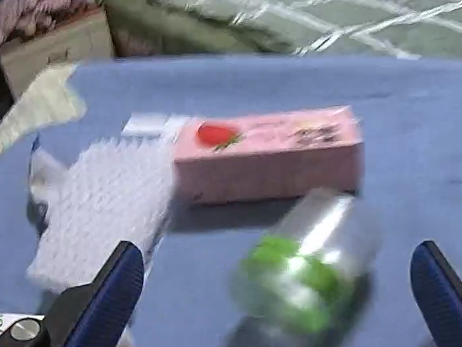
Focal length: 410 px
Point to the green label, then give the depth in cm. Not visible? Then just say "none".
x=310, y=262, 17.3 cm
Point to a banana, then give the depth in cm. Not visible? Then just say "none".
none
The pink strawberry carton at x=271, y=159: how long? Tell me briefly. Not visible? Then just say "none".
Looks like 12.0 cm.
